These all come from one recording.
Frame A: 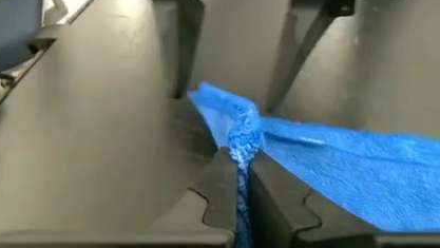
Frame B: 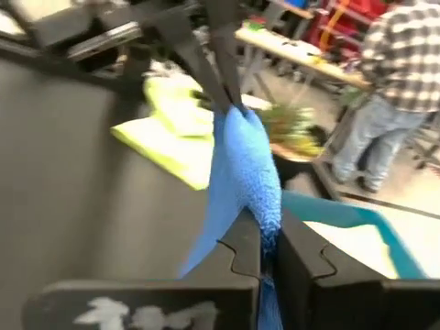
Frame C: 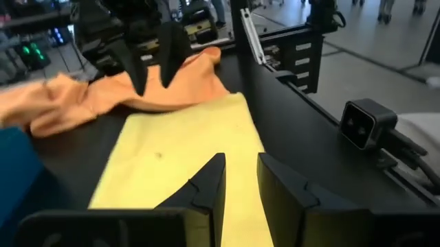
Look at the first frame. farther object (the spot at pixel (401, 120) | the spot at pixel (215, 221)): The spot at pixel (401, 120).
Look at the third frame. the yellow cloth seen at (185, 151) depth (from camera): 30.6 centimeters.
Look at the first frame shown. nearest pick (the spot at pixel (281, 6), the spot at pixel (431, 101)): The spot at pixel (431, 101).
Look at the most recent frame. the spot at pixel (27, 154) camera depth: 30.1 centimeters.
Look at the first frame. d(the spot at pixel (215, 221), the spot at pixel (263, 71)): 21.2 centimeters.
